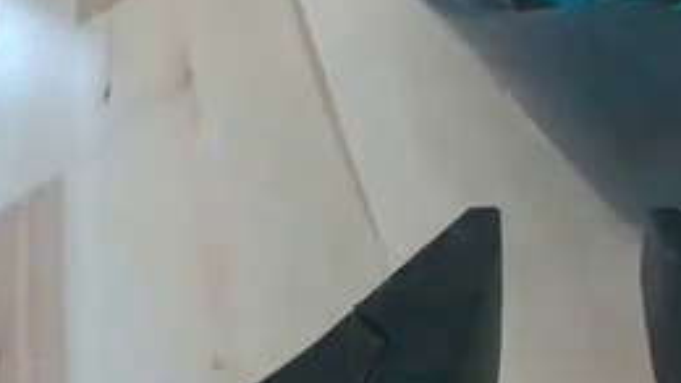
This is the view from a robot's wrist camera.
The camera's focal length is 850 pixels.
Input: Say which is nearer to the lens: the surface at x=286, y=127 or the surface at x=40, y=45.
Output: the surface at x=286, y=127
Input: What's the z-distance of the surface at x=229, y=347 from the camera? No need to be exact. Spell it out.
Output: nine inches
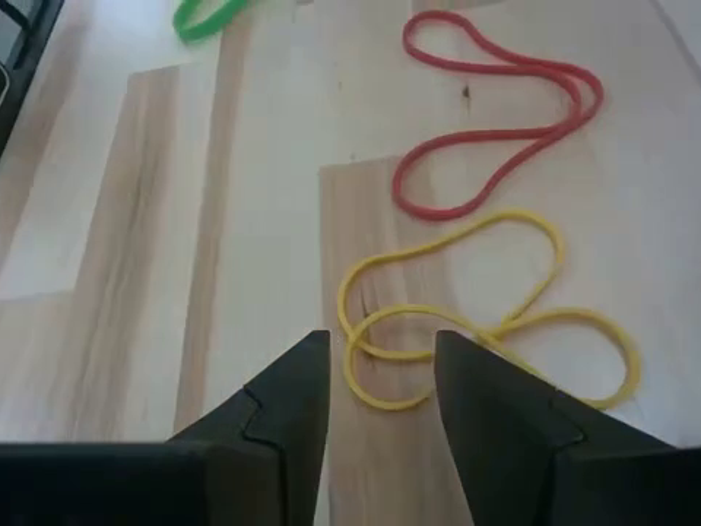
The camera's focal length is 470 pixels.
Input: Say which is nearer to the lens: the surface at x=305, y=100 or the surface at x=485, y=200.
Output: the surface at x=485, y=200
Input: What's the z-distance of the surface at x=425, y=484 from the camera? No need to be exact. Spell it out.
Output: five inches
